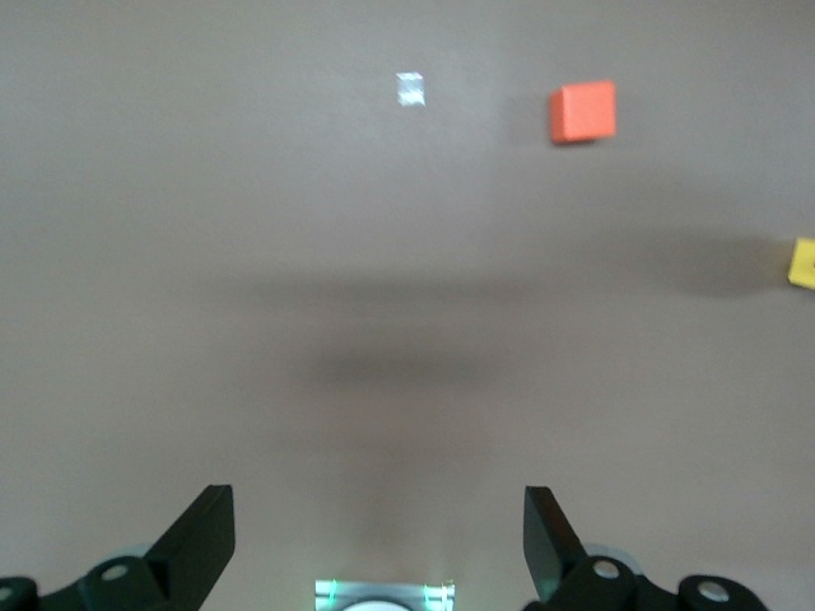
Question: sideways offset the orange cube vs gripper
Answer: About 17.6 centimetres to the right, I think.

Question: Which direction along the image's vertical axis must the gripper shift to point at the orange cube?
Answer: Should be up.

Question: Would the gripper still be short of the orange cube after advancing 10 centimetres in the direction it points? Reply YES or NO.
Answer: YES

